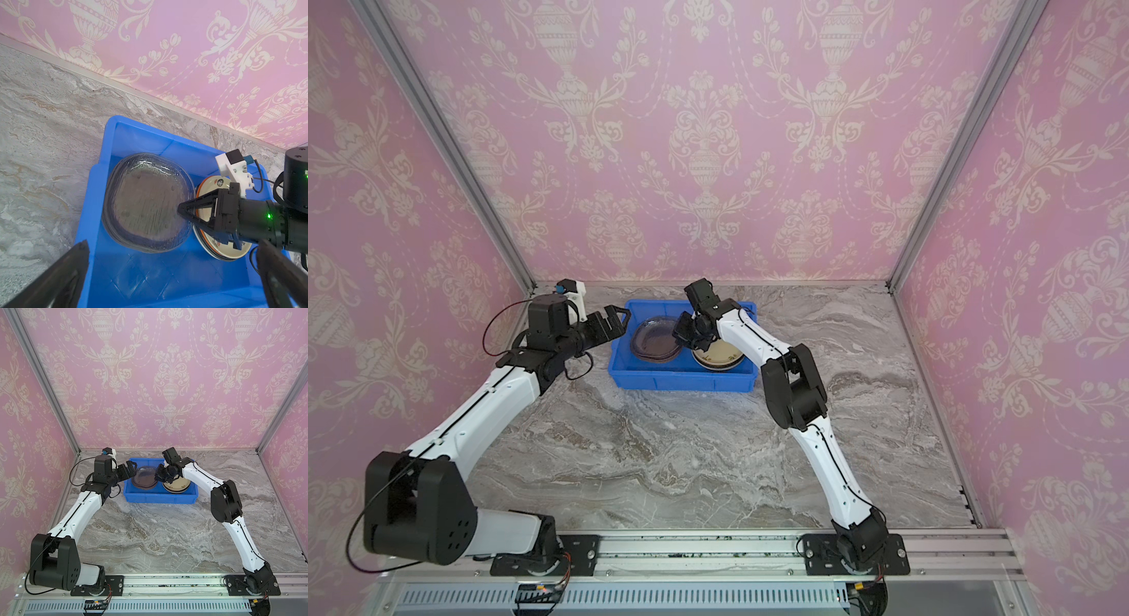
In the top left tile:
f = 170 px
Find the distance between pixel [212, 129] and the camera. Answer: About 20.2 in.
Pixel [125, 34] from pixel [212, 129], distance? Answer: About 12.8 in.
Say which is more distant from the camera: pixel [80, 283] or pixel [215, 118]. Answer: Pixel [215, 118].
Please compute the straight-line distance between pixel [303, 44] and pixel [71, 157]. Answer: About 20.3 in.
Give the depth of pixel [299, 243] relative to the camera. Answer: About 7.3 in.
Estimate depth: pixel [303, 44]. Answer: About 13.2 in.
